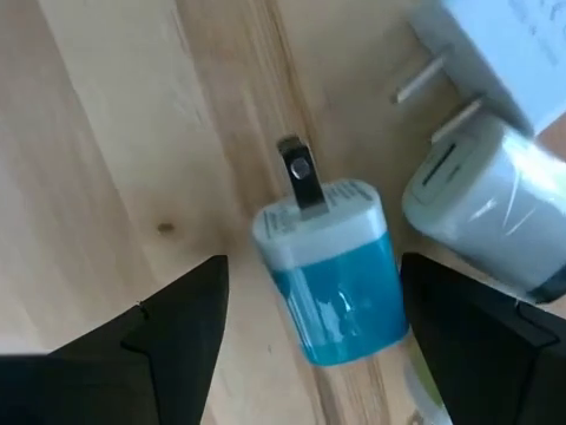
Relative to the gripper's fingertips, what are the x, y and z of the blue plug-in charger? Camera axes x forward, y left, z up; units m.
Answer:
[-0.030, 0.004, 0.014]
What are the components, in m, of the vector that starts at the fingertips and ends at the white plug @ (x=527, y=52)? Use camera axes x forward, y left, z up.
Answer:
[-0.037, -0.035, 0.048]
